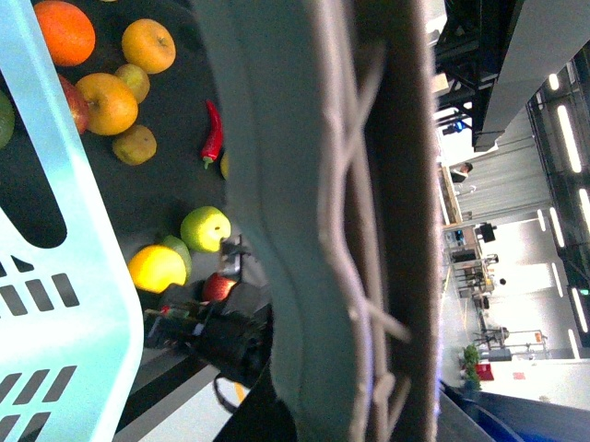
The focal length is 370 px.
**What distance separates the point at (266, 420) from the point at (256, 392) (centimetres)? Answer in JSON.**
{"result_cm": 0.8}

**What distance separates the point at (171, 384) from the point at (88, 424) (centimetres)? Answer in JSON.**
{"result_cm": 31.8}

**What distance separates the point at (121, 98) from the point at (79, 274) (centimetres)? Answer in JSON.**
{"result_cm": 34.0}

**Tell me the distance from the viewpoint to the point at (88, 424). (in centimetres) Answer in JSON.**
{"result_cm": 18.1}

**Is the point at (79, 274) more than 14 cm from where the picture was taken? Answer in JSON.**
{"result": true}

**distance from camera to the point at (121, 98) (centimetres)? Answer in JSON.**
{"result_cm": 47.4}

